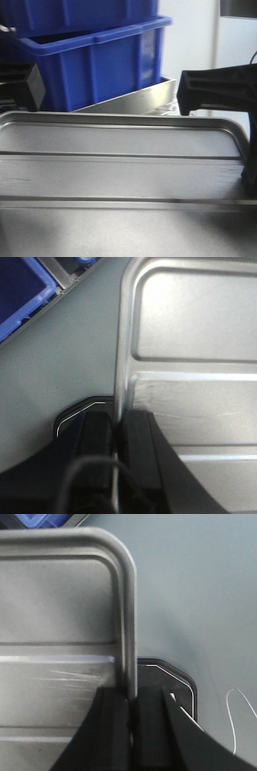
Query: Okay, how far behind the spot at pixel (137, 479) does the spot at pixel (210, 279) sit?
[A] 5 cm
[B] 3 cm
[C] 7 cm
Result: [A]
Query: From where this photo was taken, how far away is the silver tray at (203, 338)?
[A] 26 cm
[B] 49 cm
[C] 90 cm
[D] 14 cm
Result: [D]
Query: From the camera, how far is the spot at pixel (19, 413)?
[A] 90 cm
[B] 185 cm
Result: [A]
Query: Tell me how far into the scene the spot at pixel (190, 500) sits, measured from the camera.
[A] 7 cm
[B] 4 cm
Result: [A]
Query: Who's farther from the camera here, the spot at pixel (128, 437) or the spot at pixel (195, 449)?
[A] the spot at pixel (195, 449)
[B] the spot at pixel (128, 437)
Result: [A]
Query: I need to know: is the spot at pixel (207, 449) over 20 cm from the camera?
[A] Yes
[B] No
Result: [B]
Query: Based on this photo, what's the distance between the spot at pixel (207, 449) and the spot at pixel (195, 449)? Roughly is fine.
Result: 1 cm
